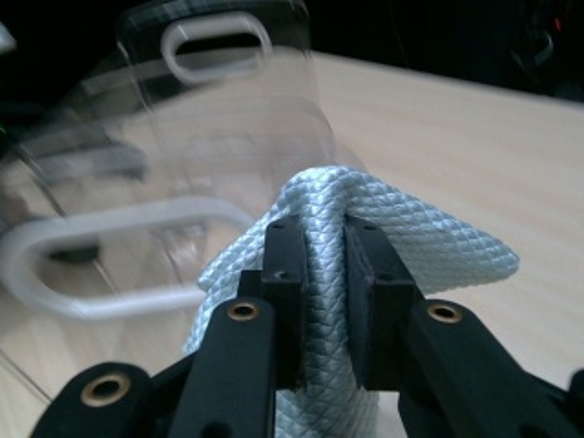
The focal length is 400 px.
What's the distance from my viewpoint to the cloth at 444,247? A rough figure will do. 113 millimetres.
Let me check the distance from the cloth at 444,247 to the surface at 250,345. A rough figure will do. 73 millimetres.
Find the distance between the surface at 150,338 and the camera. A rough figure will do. 241 millimetres.
